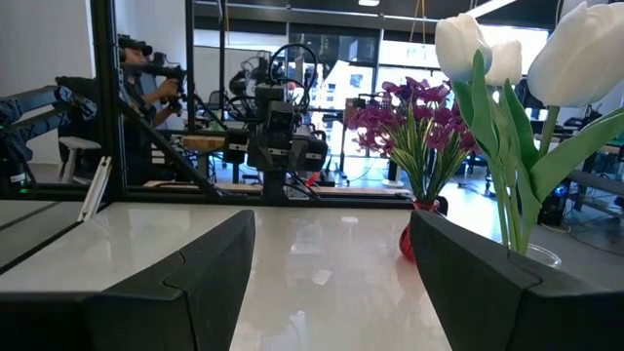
1. The white flower @ (460, 39) within 70mm of the fingers' ends?
no
2. The green leaf @ (553, 167) within 80mm of the fingers' ends?
no
